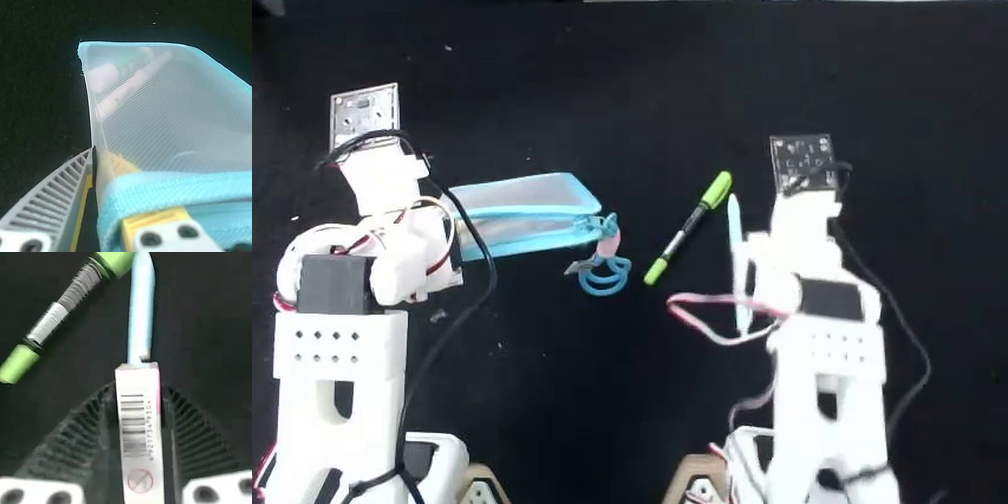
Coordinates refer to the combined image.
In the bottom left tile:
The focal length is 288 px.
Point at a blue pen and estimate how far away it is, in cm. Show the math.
Position in the image: (141, 300)
Opposite edges: (129, 304), (153, 305)
Apparent span = √((153 − 129)² + (305 − 304)²) = 24 px
True span ≈ 1.6 cm
Distance from the camera = focal length × true span ÷ apparent span = 288 × 1.6 ÷ 24 = 19.2 cm
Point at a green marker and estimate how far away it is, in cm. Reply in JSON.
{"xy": [74, 300], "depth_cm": 19.8}
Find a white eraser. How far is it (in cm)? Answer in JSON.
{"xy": [138, 428], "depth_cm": 12.5}
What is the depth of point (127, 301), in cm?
20.2
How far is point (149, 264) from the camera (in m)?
0.198
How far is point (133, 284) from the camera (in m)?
0.199
